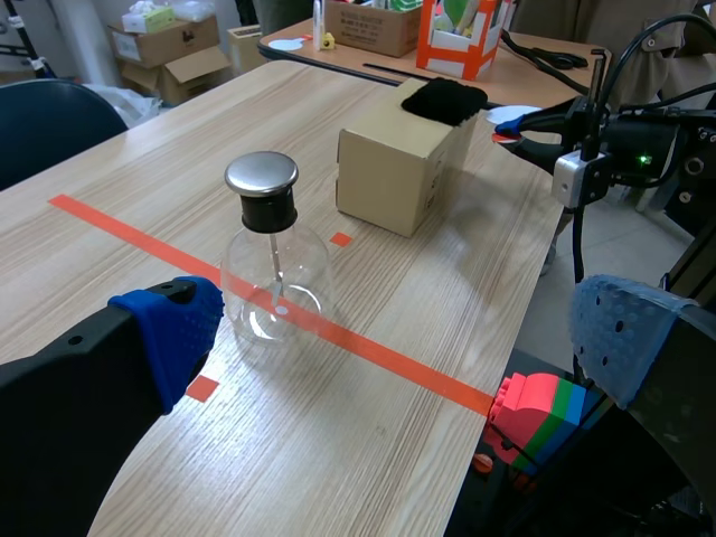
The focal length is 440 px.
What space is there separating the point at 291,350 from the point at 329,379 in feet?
0.14

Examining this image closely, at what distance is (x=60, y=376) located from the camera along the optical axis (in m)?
0.07

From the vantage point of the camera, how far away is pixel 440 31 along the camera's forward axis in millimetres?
792

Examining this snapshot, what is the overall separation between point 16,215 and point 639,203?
206.4 cm

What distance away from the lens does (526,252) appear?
0.49 metres

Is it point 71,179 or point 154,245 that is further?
point 71,179

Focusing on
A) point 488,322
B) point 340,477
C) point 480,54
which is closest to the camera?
point 340,477

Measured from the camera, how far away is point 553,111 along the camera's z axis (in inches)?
17.04

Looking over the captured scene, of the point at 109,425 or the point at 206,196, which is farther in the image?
the point at 206,196

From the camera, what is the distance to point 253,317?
13.98 inches

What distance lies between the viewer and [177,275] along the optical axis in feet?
1.43

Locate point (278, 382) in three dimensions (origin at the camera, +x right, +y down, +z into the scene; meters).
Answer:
(-0.068, 0.086, 0.358)

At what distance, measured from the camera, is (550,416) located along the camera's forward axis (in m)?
0.30

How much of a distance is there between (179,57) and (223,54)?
21.3 centimetres

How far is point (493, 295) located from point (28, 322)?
0.43 m

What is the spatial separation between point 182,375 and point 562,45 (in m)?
1.17

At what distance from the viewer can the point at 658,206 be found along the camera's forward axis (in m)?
1.82

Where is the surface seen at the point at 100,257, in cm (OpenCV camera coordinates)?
(-26.7, -2.0, 44.7)

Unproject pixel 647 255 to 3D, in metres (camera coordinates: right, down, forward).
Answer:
(1.075, -0.081, 1.638)

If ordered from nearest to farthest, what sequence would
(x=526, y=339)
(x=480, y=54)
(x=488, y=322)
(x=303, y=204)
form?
(x=488, y=322), (x=303, y=204), (x=480, y=54), (x=526, y=339)

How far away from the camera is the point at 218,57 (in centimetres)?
215.3

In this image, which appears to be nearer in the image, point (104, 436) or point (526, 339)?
point (104, 436)

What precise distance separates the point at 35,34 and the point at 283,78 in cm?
194.7
